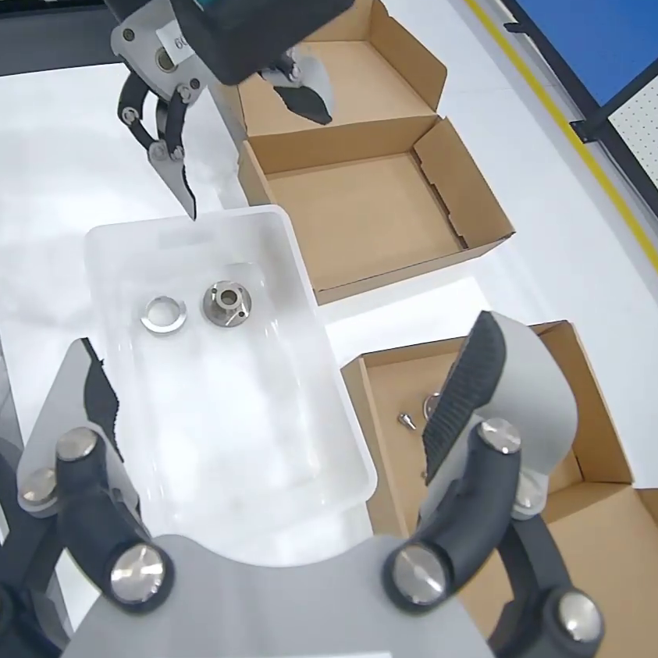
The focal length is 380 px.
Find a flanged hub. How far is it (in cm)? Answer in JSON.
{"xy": [227, 301], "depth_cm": 43.1}
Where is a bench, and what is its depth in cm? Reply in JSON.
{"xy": [35, 146], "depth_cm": 44.3}
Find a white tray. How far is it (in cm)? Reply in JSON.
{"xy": [229, 404], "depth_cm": 40.0}
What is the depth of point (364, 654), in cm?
4.9
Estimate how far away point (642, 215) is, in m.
1.70
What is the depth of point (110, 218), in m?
0.44
